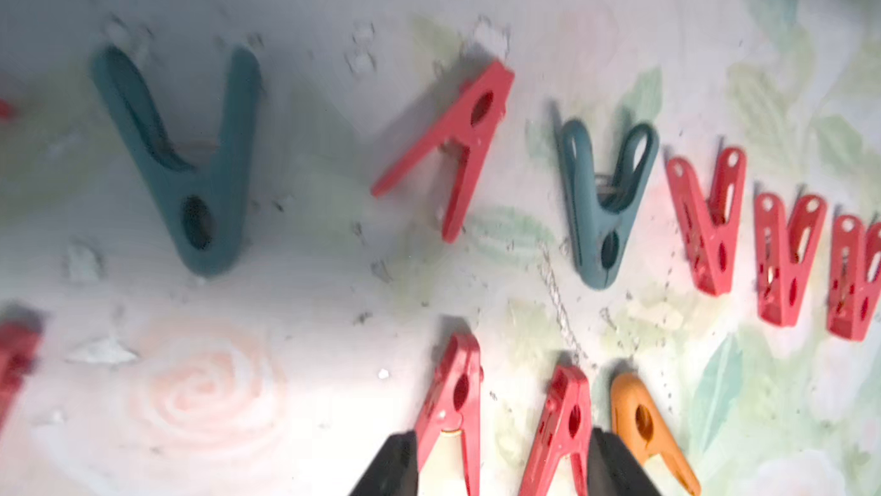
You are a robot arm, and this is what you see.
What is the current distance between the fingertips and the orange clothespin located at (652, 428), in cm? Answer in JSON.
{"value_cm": 10.2}

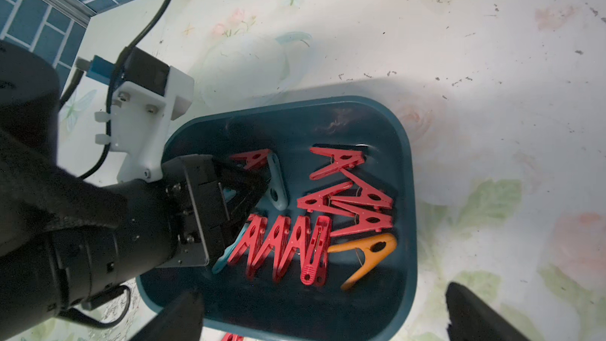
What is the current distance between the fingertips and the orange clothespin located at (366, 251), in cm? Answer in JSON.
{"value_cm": 12.9}

